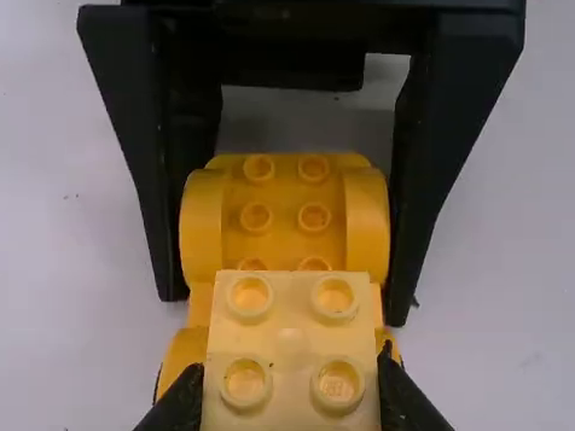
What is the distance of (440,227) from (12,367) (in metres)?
0.141

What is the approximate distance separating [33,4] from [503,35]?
0.205 metres

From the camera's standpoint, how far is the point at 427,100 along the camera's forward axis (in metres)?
0.109

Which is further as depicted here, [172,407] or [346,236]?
[346,236]

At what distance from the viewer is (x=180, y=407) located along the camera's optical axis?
0.073m

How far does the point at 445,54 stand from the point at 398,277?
0.190 feet

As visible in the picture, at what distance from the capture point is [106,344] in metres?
0.144

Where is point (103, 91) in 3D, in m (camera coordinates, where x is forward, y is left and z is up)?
(0.118, 0.046, 0.031)

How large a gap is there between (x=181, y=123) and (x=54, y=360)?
0.081m

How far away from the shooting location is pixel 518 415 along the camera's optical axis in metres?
0.131

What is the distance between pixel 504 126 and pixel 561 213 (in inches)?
1.50

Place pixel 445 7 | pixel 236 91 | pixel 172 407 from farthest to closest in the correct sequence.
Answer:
pixel 236 91 > pixel 445 7 > pixel 172 407

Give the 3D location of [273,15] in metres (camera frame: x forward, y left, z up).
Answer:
(0.112, 0.003, 0.048)

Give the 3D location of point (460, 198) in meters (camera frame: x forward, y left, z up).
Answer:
(0.161, -0.059, 0.006)

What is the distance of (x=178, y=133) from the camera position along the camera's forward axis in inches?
5.11

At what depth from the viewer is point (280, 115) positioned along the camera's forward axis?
0.588 feet

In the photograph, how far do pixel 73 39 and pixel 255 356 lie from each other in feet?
0.576

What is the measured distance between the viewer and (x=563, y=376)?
5.30 inches

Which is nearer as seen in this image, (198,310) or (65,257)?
(198,310)

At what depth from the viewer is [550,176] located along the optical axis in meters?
0.164

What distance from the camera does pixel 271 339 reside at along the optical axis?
0.093 metres

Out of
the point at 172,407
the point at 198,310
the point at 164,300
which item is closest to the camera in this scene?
the point at 172,407
